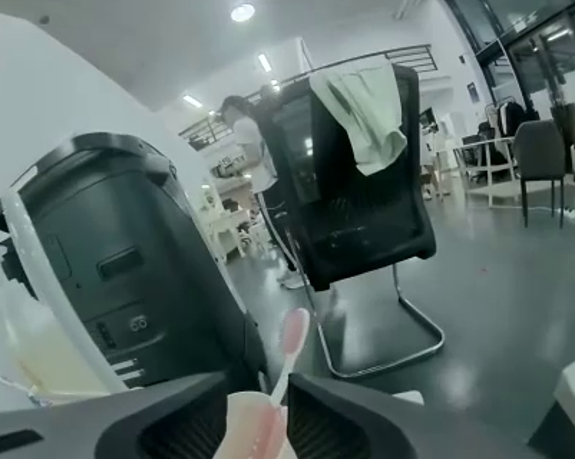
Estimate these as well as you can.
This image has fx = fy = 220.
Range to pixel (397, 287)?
Its depth is about 1123 mm.
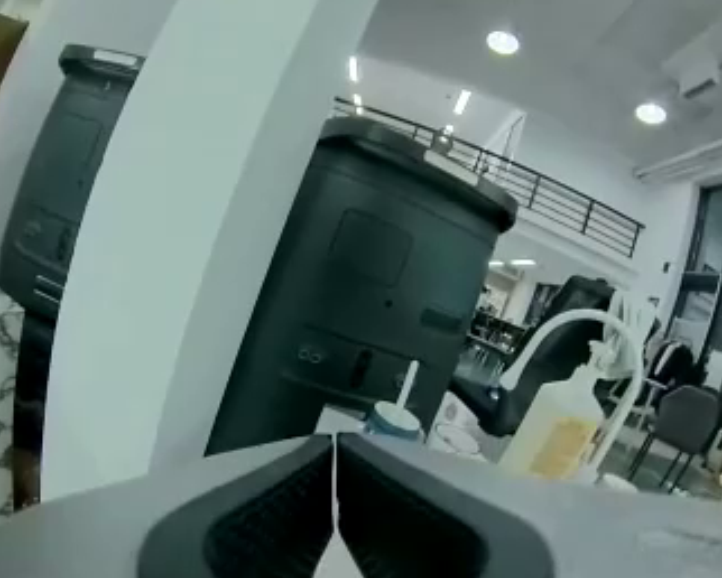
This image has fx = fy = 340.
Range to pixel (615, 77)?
Its depth is about 4118 mm.
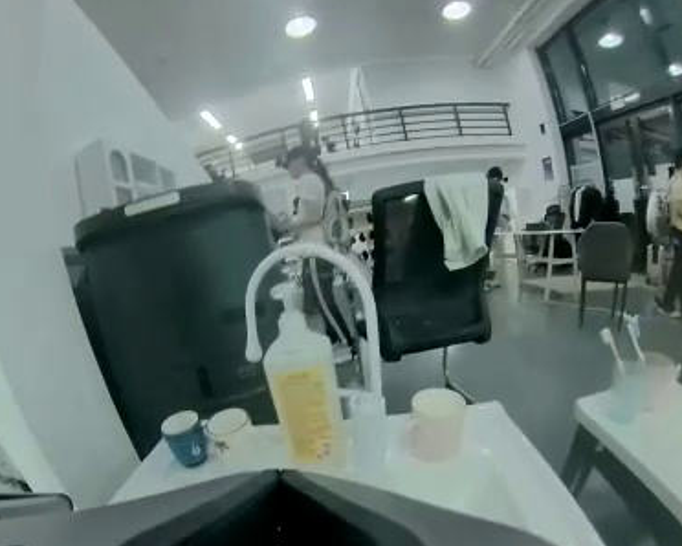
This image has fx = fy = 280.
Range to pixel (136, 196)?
Its depth is about 1722 mm.
